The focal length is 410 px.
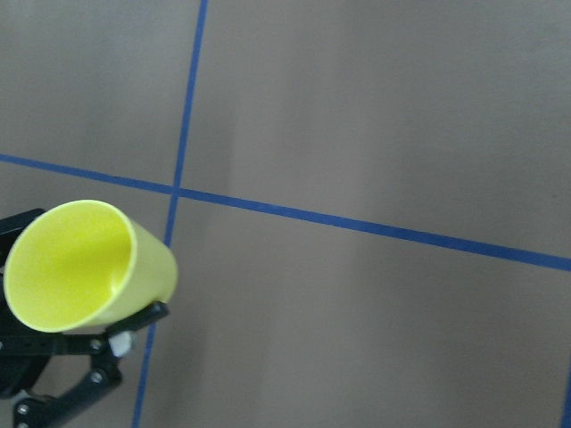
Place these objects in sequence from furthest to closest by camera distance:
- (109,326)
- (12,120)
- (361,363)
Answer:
(12,120) > (361,363) > (109,326)

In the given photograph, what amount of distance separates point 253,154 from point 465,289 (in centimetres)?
24.0

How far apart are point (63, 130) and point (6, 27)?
0.207 meters

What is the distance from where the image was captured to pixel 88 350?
0.902 ft

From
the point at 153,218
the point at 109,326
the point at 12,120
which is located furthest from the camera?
the point at 12,120

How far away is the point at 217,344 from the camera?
1.434 ft

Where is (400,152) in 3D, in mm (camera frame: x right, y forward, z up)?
(105, 377, 55)

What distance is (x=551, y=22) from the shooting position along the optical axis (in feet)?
1.103

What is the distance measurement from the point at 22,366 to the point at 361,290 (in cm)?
27.1

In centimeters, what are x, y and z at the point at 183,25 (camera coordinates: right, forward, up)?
(-11.9, 47.6, 21.7)

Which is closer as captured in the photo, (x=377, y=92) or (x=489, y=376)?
(x=489, y=376)

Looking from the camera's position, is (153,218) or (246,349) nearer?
(246,349)

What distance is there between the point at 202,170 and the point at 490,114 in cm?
28.9

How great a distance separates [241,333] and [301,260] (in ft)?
0.333

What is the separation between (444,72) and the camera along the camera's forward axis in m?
0.366

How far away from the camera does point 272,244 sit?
0.419 m

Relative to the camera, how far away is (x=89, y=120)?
1.717ft

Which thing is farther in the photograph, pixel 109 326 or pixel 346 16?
pixel 346 16

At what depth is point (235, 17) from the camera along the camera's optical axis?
451mm

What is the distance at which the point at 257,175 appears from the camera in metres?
0.430

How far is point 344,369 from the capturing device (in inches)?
15.15

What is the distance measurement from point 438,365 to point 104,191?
1.370 feet

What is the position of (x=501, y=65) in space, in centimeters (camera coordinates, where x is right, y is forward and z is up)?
(18.4, 34.9, 12.5)
